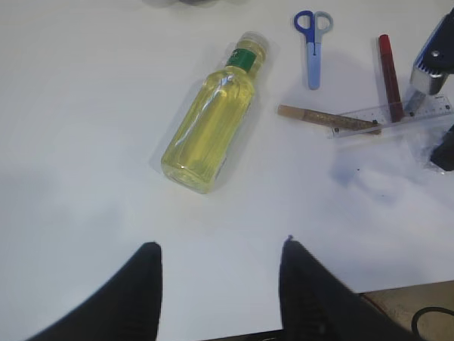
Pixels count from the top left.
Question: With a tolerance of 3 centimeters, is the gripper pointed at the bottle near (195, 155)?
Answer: no

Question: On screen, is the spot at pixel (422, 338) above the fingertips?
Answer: no

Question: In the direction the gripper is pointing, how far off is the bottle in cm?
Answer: 26.6

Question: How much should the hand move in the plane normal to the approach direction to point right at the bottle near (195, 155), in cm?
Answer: left by 2.5; down by 5.3

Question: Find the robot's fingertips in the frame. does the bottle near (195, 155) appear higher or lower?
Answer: higher

